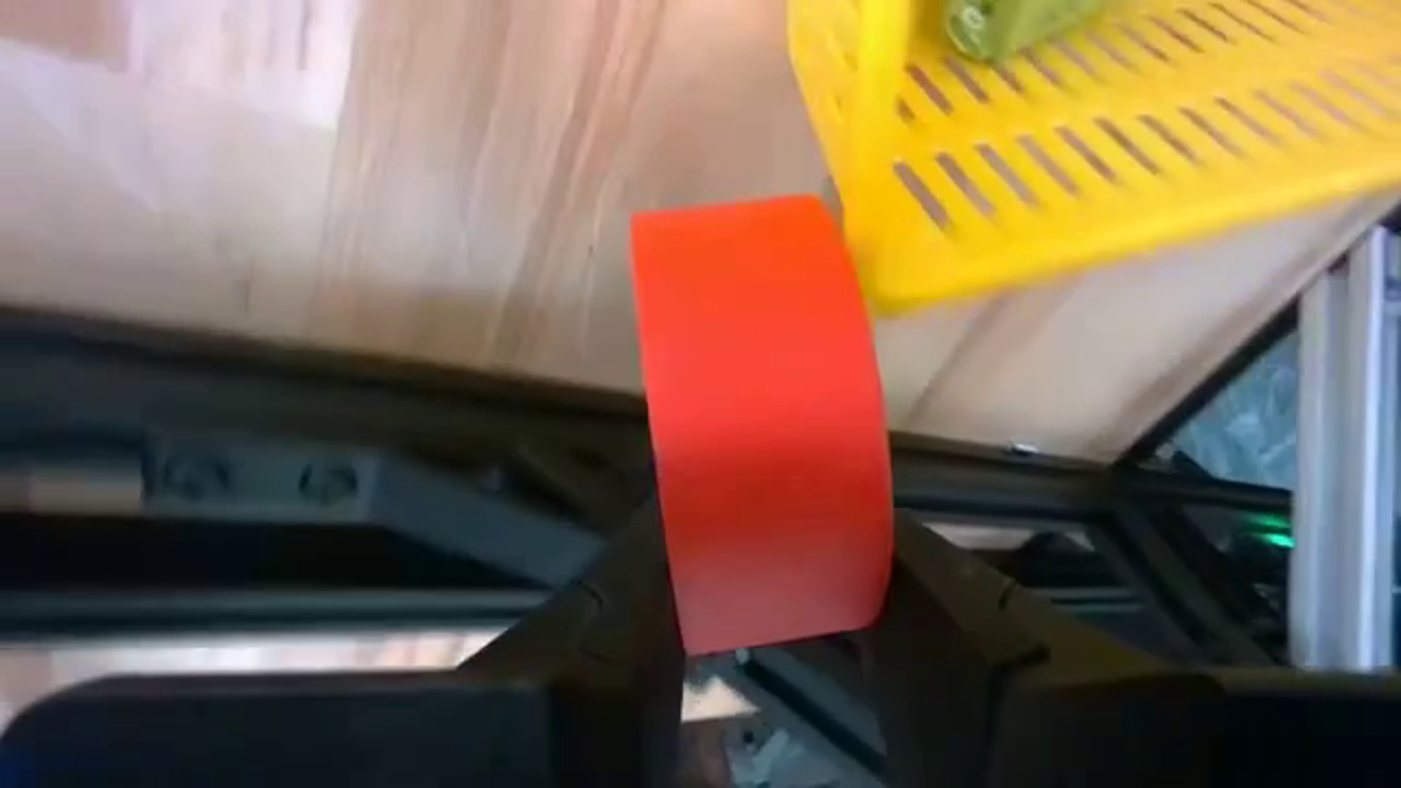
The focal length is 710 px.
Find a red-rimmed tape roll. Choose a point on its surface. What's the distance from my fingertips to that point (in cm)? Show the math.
Where the fingertips would meet: at (772, 527), depth ≈ 11.0 cm
Red-rimmed tape roll: at (767, 414), depth ≈ 7.4 cm
Forward = object depth - fingertip depth = 7.4 - 11.0 = -3.6 cm
Right of the fingertips ≈ -0.4 cm
Down from the fingertips ≈ -1.8 cm
Distance = √(forward² + right² + down²) = √((-3.6)² + (-0.4)² + (-1.8)²) = 4.0 cm
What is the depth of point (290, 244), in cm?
13.6
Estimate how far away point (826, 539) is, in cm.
7.8
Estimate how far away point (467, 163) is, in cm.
13.7
